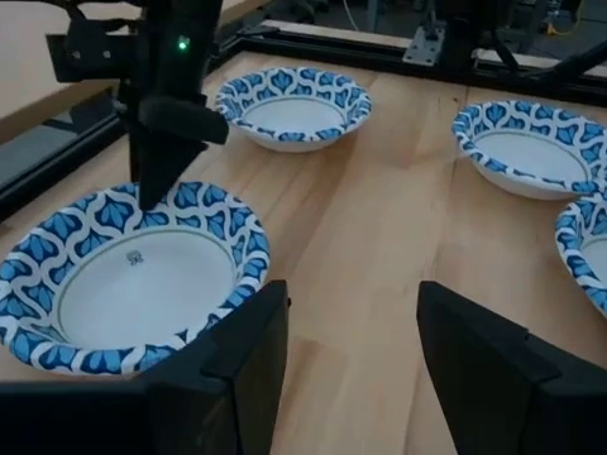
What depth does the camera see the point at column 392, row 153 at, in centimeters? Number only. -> 48.3
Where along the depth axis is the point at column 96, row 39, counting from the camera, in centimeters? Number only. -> 29.4
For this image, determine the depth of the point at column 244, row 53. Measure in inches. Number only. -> 28.4
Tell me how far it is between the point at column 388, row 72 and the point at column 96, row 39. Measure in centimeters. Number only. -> 48.2
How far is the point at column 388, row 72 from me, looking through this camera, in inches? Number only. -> 26.1
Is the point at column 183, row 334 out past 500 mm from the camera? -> No
